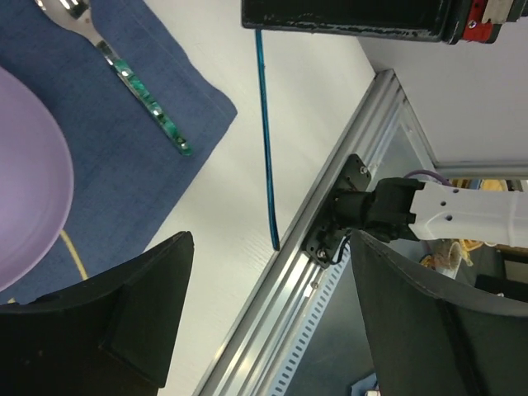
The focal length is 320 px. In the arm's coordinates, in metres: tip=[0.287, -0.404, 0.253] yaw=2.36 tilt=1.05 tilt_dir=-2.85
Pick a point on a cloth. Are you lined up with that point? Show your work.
Cloth: at (133, 176)
Going straight down, the gripper lands at: (130, 216)
Error right in the picture ~ 0.003 m
Error up in the picture ~ 0.041 m
Picture right, in the arm's axes = (cos(yaw), sin(yaw)) = (cos(2.36), sin(2.36)) = (-0.710, 0.704)
Picture up, in the arm's axes = (-sin(yaw), cos(yaw)) = (-0.704, -0.710)
Move = error right * picture right + error up * picture up = 0.003 * (-0.710, 0.704) + 0.041 * (-0.704, -0.710) = (-0.031, -0.027) m
New position = tip + move = (0.287, -0.404) + (-0.031, -0.027) = (0.256, -0.431) m
Length of the move = sqrt((-0.031)**2 + (-0.027)**2) = 0.041 m
Lined up (within 0.02 m)? 0.041 >= 0.02, so no
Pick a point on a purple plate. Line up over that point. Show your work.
Purple plate: at (35, 160)
Going straight down, the gripper lands at: (130, 216)
Error right in the picture ~ -0.080 m
Error up in the picture ~ 0.052 m
Picture right, in the arm's axes = (cos(yaw), sin(yaw)) = (cos(2.36), sin(2.36)) = (-0.710, 0.704)
Picture up, in the arm's axes = (-sin(yaw), cos(yaw)) = (-0.704, -0.710)
Move = error right * picture right + error up * picture up = -0.080 * (-0.710, 0.704) + 0.052 * (-0.704, -0.710) = (0.020, -0.093) m
New position = tip + move = (0.287, -0.404) + (0.020, -0.093) = (0.307, -0.497) m
Length of the move = sqrt(0.020**2 + (-0.093)**2) = 0.095 m
Already lined up (within 0.02 m)? 0.095 >= 0.02, so no
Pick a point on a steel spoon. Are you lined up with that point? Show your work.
Steel spoon: at (70, 14)
Going straight down, the gripper lands at: (130, 216)
Error right in the picture ~ -0.054 m
Error up in the picture ~ 0.180 m
Picture right, in the arm's axes = (cos(yaw), sin(yaw)) = (cos(2.36), sin(2.36)) = (-0.710, 0.704)
Picture up, in the arm's axes = (-sin(yaw), cos(yaw)) = (-0.704, -0.710)
Move = error right * picture right + error up * picture up = -0.054 * (-0.710, 0.704) + 0.180 * (-0.704, -0.710) = (-0.088, -0.166) m
New position = tip + move = (0.287, -0.404) + (-0.088, -0.166) = (0.199, -0.570) m
Length of the move = sqrt((-0.088)**2 + (-0.166)**2) = 0.188 m
Lined up (within 0.02 m)? 0.188 >= 0.02, so no
